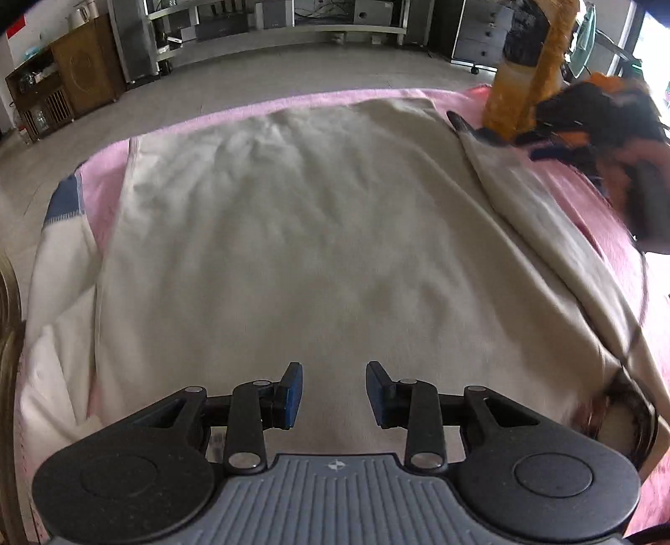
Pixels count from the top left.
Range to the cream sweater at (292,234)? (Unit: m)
0.229 m

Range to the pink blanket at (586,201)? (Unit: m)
0.293 m

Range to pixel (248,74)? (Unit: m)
1.316 m

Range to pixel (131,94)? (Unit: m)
1.292 m

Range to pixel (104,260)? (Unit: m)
0.212 m

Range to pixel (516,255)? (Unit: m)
0.228 m

